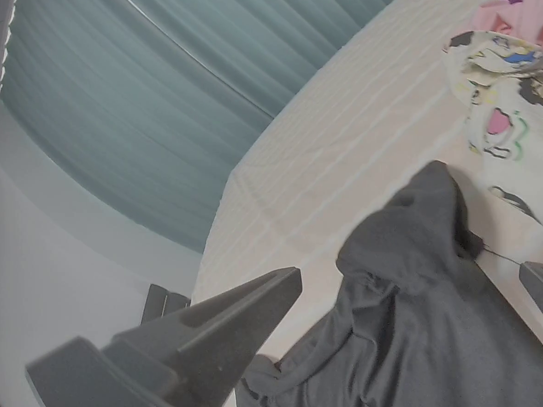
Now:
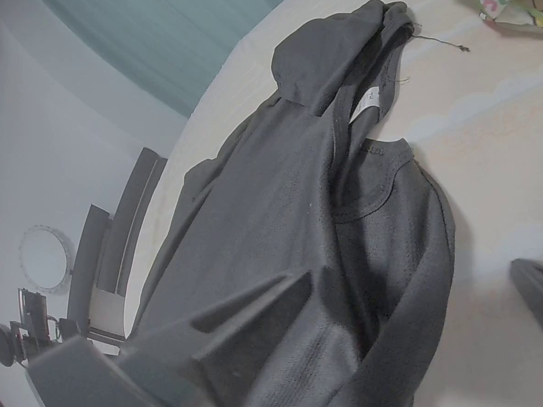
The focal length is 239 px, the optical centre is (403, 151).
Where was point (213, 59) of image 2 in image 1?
[207, 187]
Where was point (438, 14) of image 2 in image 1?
[497, 215]
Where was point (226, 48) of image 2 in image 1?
[217, 175]
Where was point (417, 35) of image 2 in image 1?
[485, 248]
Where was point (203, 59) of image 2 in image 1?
[196, 188]
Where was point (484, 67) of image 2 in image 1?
out of view
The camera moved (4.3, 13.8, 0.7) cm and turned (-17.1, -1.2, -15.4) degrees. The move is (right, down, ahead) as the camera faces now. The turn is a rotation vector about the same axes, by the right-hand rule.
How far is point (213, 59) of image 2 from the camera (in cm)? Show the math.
In image 1: (207, 187)
Lens distortion: too large to triangulate
Depth: about 148.6 cm
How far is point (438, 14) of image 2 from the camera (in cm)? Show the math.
In image 1: (497, 215)
Lens distortion: too large to triangulate
Depth: about 19.4 cm
